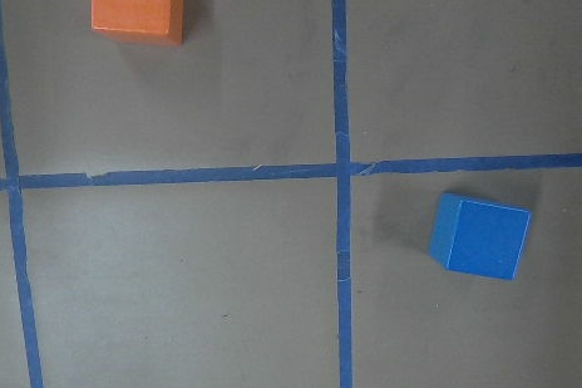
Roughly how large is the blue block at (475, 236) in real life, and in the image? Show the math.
True size: about 6.1 cm
Endpoints: (435, 227), (522, 247)
Size in the image = sqrt((522 - 435)^2 + (247 - 227)^2) = 89 px
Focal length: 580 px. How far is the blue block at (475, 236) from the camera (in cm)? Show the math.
Depth = focal length * true size / size in the image = 580 * 6.1 / 89 = 39.8 cm
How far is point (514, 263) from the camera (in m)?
0.393
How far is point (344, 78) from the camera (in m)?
0.419
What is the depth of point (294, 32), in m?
0.412
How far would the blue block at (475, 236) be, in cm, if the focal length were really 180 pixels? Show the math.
Depth = focal length * true size / size in the image = 180 * 6.1 / 89 = 12.3 cm
